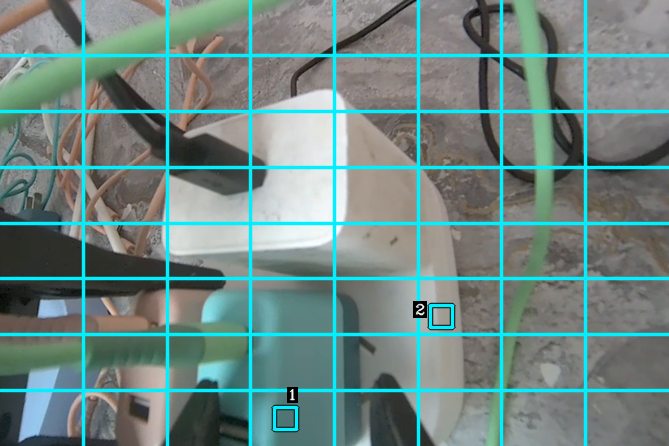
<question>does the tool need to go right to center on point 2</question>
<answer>Yes</answer>
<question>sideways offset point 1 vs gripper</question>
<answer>Right: 0.001 m</answer>
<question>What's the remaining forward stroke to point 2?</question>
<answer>Roughly 0.025 m</answer>
